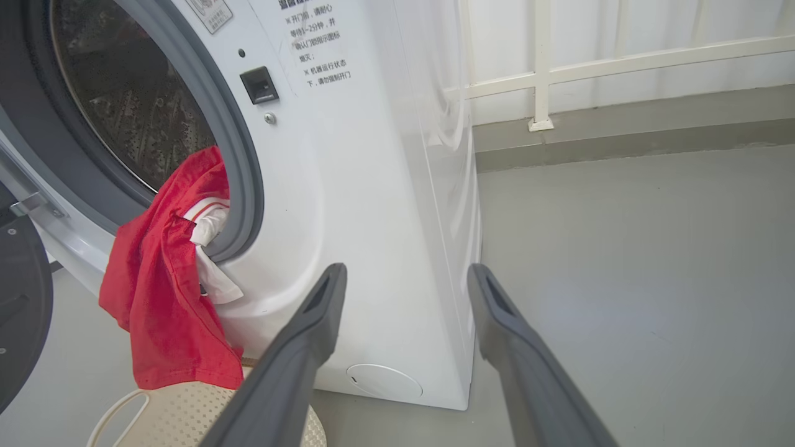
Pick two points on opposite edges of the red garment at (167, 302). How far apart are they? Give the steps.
Actual span: about 25.2 cm
Edges: (159, 189), (174, 383)
Span in pixels = sqrt((174 - 159)^2 + (383 - 189)^2) = 195 px
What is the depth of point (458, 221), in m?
0.38
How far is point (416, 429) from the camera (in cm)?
42.3
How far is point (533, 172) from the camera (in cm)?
87.4
